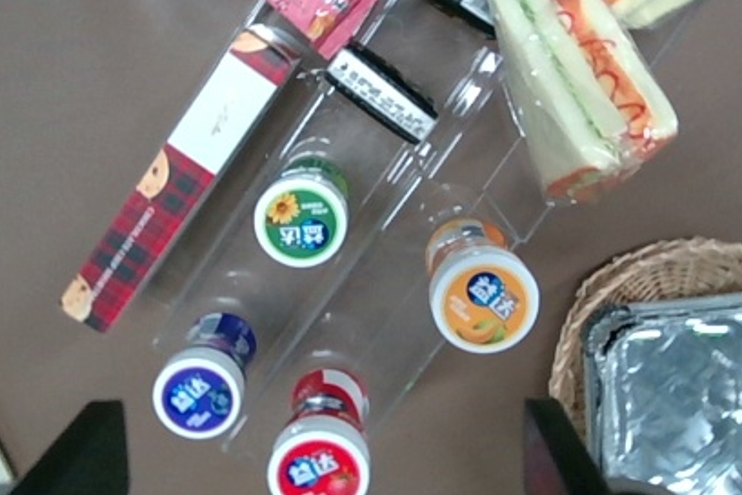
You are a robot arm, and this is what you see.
need to line the fingers up with the red checked cookie box seen at x=175, y=188, which way, left or right?
Answer:
left
How far ahead along the tool axis is the red-lid cup seen at x=317, y=472 from the TCP? A rough figure will do.
Answer:
Roughly 21 cm ahead of the tips.
How far would the fingers have to move in a straight line to touch the blue-lid cup seen at x=199, y=388? A rough figure will do.
Answer:
approx 31 cm
For the green-lid cup seen at x=299, y=222, what's the left/right correction for the gripper? A rough figure will do.
Answer:
Something like 4 cm left.
What is the distance that the fingertips are from the orange-lid cup seen at x=482, y=295? A rough figure will do.
Answer:
I'd put it at 21 cm.
From the tips of the fingers, how far forward along the approach axis is the green-lid cup seen at x=299, y=222? A rough figure will do.
Answer:
About 26 cm, forward only.
Is the red-lid cup seen at x=317, y=472 positioned to the left or right of the gripper in this frame?
Answer:
Going by the photo, left.
